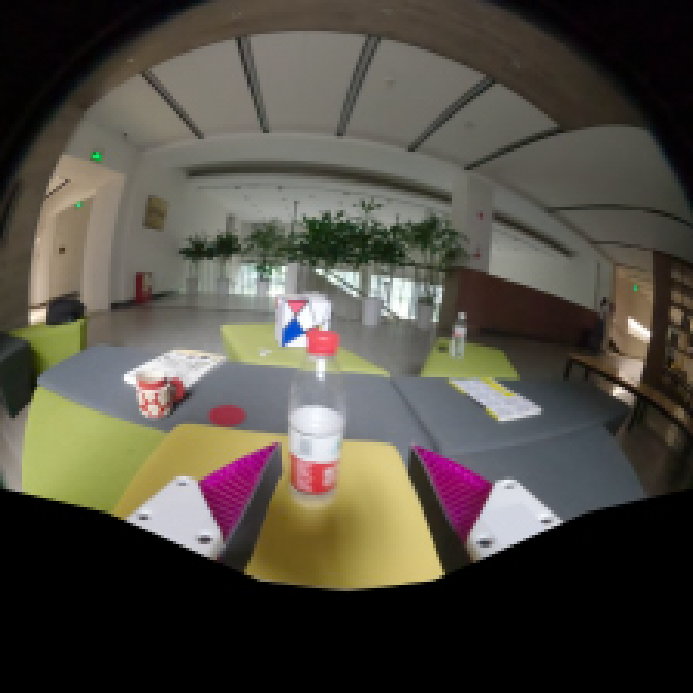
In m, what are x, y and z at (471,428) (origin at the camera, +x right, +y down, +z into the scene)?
(0.332, 0.220, 0.643)

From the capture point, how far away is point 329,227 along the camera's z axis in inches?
142.85

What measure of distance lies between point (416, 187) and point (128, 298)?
21.420 ft

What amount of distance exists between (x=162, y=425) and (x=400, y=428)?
554 mm

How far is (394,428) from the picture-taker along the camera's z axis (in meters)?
0.624

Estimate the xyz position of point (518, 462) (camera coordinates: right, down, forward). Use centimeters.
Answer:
(38.9, 26.5, 47.9)

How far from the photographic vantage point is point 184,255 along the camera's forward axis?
207.29 inches

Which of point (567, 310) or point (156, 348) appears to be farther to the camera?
point (567, 310)

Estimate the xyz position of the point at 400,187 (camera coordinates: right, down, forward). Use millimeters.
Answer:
(1219, -3600, 5311)

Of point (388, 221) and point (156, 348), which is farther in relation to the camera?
point (388, 221)

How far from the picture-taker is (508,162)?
297.4cm

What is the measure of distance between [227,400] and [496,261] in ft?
34.019

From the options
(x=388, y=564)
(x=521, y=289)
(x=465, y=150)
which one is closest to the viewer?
(x=388, y=564)

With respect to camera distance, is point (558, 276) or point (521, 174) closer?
point (521, 174)

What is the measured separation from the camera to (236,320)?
3602mm

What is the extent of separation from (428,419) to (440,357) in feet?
2.329

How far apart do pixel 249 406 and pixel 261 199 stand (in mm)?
8164

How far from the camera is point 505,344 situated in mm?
4322

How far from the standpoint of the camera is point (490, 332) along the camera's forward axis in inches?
200.07

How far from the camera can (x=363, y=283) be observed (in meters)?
6.012

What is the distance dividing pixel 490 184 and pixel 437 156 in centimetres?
131.4

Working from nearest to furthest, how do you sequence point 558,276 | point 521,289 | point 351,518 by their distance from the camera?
point 351,518, point 521,289, point 558,276

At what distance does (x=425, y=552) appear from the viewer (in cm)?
24.2
